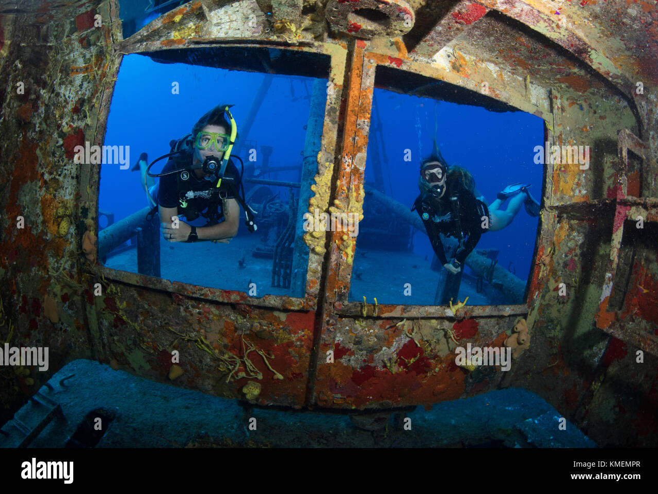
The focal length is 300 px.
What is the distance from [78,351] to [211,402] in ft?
4.27

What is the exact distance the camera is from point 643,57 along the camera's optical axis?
2.56 metres

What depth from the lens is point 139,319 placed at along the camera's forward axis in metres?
2.55

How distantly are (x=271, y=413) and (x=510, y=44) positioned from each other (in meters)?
3.73

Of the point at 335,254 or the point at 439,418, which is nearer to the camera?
the point at 335,254

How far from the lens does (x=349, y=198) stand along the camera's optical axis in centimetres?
218

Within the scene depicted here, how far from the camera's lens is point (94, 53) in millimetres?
2643

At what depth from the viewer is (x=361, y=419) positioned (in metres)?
2.63

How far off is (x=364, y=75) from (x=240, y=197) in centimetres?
196

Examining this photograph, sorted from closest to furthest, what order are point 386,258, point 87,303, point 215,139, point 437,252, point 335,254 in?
point 335,254, point 87,303, point 215,139, point 437,252, point 386,258

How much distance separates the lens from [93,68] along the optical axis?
2.62 m

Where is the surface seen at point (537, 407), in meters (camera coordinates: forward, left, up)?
(3.05, -2.13, -1.64)

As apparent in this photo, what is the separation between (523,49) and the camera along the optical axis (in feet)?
8.04

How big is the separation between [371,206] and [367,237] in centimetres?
136

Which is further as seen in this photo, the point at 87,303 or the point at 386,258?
the point at 386,258

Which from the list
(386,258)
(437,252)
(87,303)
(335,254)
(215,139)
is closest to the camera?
(335,254)

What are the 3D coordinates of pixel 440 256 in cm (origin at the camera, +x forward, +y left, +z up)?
(509, -191, -16)

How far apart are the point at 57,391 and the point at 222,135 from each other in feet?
9.62

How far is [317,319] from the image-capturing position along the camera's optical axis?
2315 mm

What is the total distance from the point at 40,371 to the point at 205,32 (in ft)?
10.6

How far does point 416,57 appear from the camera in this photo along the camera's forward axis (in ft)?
7.74

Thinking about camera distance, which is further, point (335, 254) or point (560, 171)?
point (560, 171)

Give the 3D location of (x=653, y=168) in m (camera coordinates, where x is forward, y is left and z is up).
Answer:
(2.89, -3.16, 0.76)
